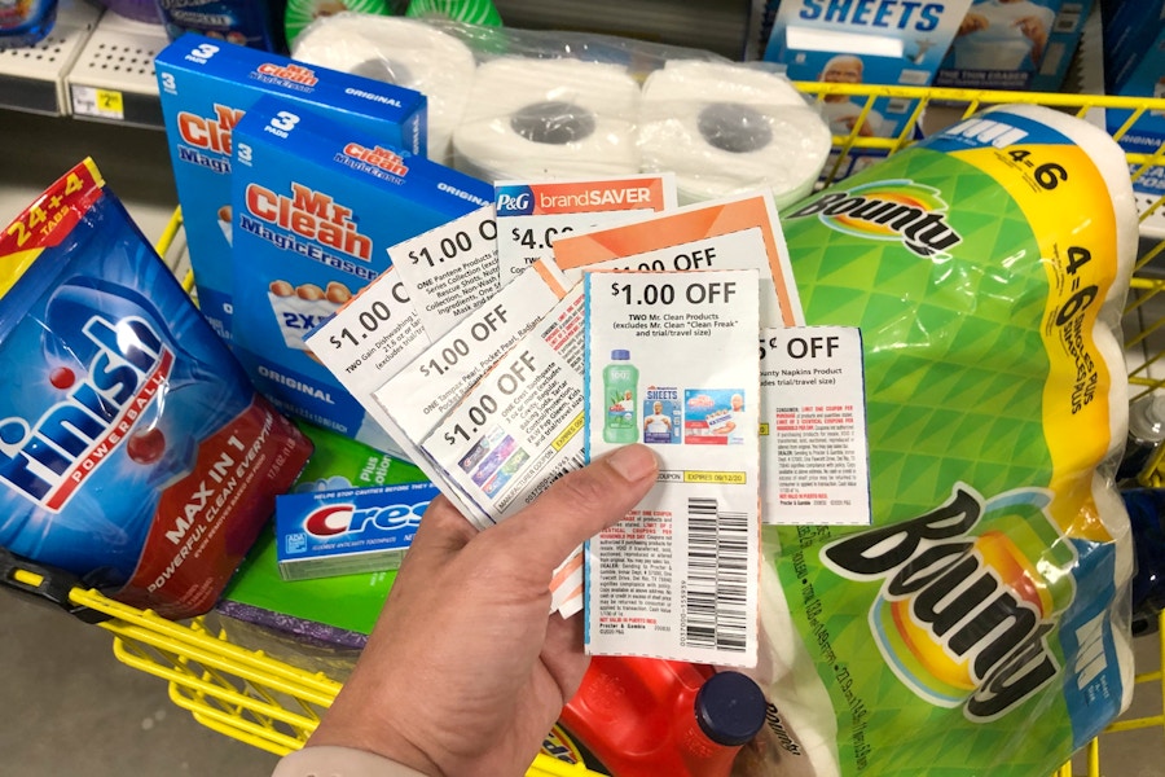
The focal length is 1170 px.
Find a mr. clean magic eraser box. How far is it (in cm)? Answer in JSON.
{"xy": [321, 245], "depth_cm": 64.0}
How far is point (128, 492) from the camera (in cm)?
61.4
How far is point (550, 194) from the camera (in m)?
0.52
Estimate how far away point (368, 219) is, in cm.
61.1
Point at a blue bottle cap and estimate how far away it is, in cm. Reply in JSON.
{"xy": [730, 709], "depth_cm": 51.4}
